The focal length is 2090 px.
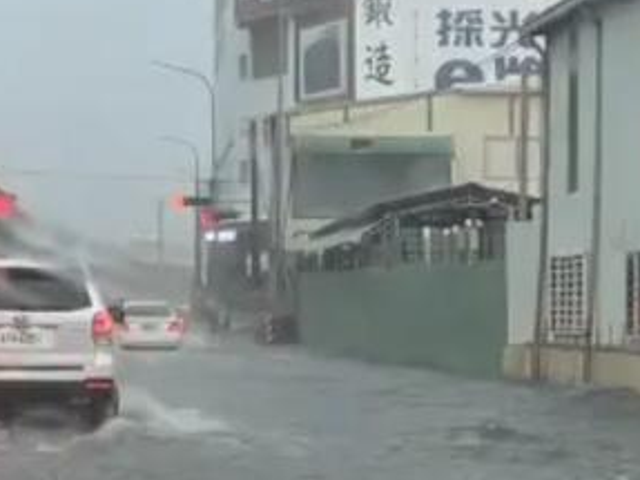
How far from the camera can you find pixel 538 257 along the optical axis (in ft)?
113

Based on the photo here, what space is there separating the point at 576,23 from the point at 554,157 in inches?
105

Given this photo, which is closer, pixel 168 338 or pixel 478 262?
pixel 478 262

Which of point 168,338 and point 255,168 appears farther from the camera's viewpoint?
point 255,168

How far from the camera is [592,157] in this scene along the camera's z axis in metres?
31.3

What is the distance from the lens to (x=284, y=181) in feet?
239

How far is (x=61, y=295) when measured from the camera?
19.0 meters

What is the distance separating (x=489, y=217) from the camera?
148ft

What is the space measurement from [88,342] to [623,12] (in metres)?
13.0

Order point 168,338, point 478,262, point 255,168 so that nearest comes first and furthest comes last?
point 478,262
point 168,338
point 255,168

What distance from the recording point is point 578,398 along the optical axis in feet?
90.7

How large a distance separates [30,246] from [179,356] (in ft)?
62.8

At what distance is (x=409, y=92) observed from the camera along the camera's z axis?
3111 inches

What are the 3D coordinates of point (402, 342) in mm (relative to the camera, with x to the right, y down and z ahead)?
(1800, 2236, 45484)

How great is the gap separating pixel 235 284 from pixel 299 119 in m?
7.98

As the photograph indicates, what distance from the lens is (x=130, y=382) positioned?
30.6 metres

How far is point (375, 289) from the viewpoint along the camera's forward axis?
160ft

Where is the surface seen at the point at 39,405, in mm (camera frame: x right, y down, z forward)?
(-2557, 1503, 19136)

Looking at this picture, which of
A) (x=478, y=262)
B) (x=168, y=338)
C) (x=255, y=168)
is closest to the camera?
(x=478, y=262)

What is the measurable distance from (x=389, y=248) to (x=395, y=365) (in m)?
4.86

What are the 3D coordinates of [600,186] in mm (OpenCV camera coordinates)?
(4145, -789, 30660)

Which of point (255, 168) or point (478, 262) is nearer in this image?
point (478, 262)

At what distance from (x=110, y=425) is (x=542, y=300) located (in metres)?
15.3
